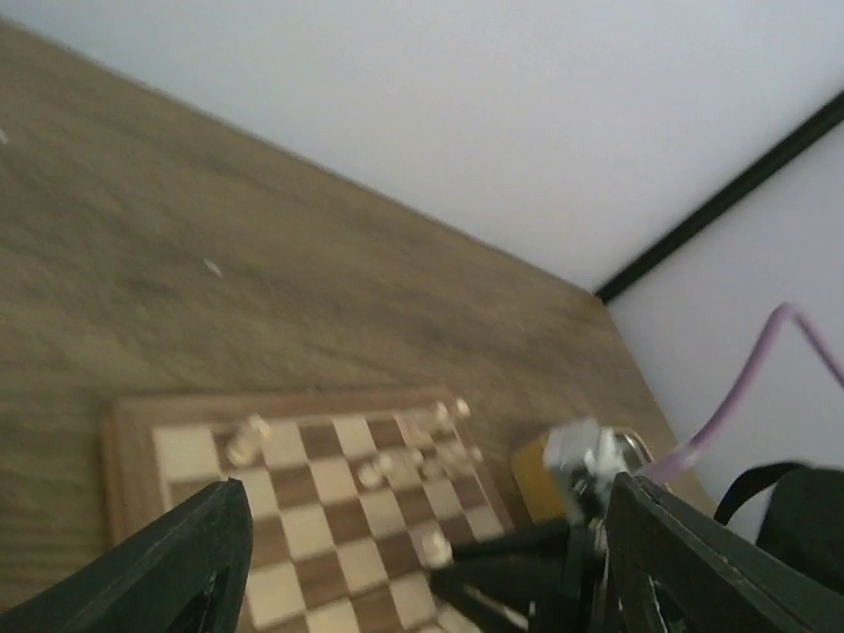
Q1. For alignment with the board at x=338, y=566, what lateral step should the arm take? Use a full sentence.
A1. With respect to the gripper tips, the lateral displacement of the board is 0.056 m to the left.

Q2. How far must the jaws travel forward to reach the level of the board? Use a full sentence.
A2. The board lies ahead of the gripper tips, along the gripper axis, by 0.154 m.

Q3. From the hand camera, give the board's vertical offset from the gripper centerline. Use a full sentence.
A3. In the eye-in-hand camera, the up/down gap between the gripper's aim and the board is 0.202 m down.

